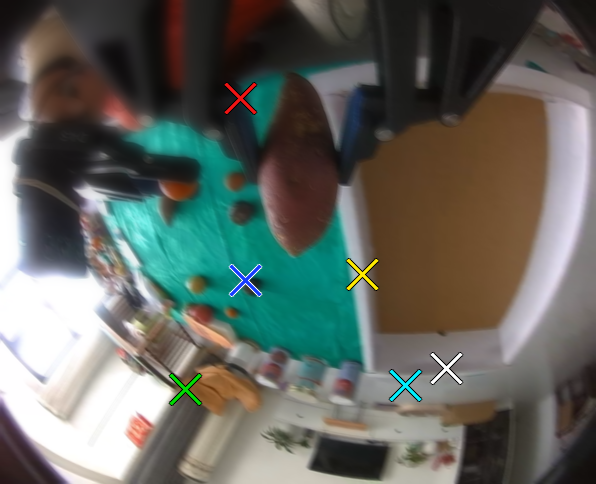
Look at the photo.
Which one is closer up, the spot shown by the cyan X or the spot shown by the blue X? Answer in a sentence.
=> Checking the spot shown by the cyan X against the spot shown by the blue X, the one with less depth is the spot shown by the blue X.
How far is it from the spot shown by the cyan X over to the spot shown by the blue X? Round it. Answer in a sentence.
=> In the real scene, the spot shown by the cyan X and the spot shown by the blue X are separated by 78 inches, point to point.
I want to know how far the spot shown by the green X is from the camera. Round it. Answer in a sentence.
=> The estimated depth of the spot shown by the green X from the camera is 71 inches.
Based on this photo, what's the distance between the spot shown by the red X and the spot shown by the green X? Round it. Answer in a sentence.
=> The actual distance between the spot shown by the red X and the spot shown by the green X is close to 106 inches.
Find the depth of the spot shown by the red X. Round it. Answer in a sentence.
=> The camera sees the spot shown by the red X at a depth of 3 inches.
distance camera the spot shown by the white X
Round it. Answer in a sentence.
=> The spot shown by the white X appears at a camera distance of 12 inches.
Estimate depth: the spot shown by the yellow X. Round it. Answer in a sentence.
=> The depth of the spot shown by the yellow X is 10 inches.
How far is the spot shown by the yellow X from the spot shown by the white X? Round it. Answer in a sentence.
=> Between the spot shown by the yellow X and the spot shown by the white X, the distance is 11 inches.
